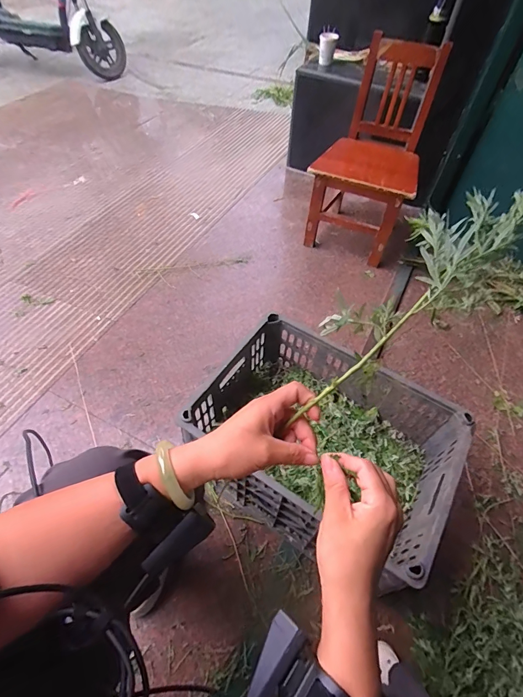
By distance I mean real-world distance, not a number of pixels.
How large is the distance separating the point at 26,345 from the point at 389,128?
1.28 metres

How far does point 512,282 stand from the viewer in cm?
111.4

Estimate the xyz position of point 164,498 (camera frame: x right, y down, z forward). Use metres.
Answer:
(-0.084, 0.130, 0.322)

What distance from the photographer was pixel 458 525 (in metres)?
0.79

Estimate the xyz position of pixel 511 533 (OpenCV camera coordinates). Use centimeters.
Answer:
(51.7, 38.3, 76.8)

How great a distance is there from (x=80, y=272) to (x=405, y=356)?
1.16 m

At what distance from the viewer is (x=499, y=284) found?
1.13m

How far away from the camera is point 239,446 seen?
0.32 meters

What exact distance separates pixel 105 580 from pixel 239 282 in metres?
0.94

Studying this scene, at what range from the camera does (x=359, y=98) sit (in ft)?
3.54

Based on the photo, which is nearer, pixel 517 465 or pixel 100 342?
pixel 517 465

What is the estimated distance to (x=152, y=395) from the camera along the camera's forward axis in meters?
0.92

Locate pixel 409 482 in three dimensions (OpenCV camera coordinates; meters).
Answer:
(0.289, 0.262, 0.725)

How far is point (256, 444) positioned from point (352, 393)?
20.35 inches

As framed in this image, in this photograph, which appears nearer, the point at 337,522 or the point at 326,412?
the point at 337,522

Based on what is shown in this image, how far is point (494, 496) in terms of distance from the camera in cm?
81.5

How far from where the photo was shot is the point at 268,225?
4.454 feet

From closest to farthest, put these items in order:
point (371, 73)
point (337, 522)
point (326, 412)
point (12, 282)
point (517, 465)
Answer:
point (337, 522) < point (326, 412) < point (517, 465) < point (371, 73) < point (12, 282)

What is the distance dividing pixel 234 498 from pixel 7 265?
1342mm

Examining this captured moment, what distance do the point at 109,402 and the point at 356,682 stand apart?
82.5 centimetres

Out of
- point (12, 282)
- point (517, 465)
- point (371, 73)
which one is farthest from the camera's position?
point (12, 282)

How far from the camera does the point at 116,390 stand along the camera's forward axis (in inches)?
37.85

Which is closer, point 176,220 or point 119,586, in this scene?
point 119,586
